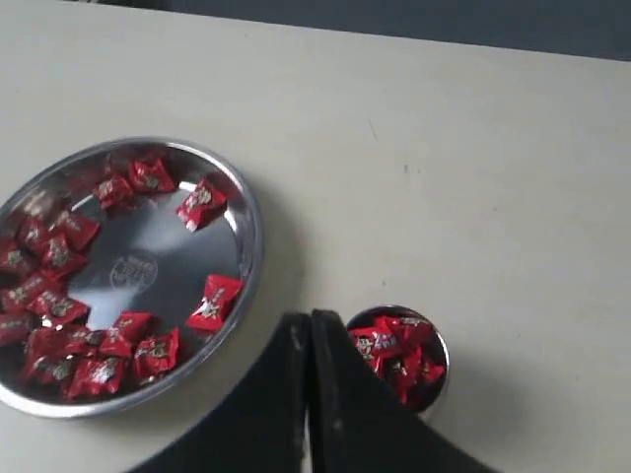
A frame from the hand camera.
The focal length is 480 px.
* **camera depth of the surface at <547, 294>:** 392 millimetres.
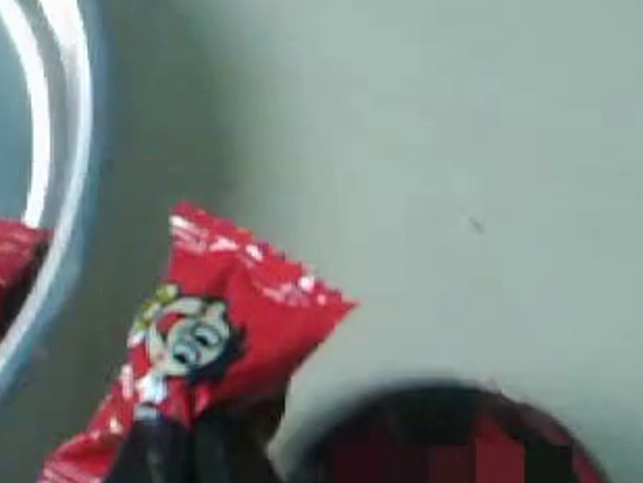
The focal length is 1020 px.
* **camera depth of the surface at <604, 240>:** 283 millimetres.
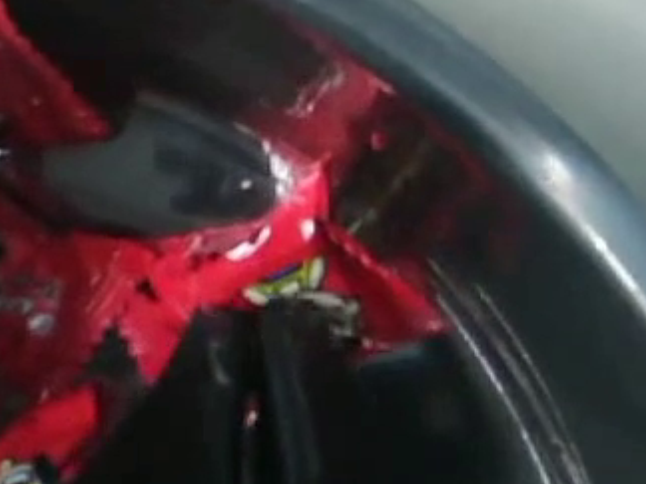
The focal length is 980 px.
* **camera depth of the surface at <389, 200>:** 124 millimetres.
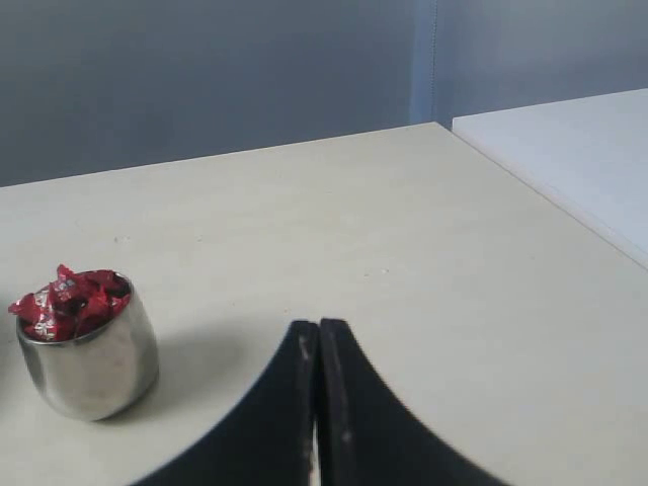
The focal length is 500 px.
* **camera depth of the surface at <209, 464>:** 62 millimetres.
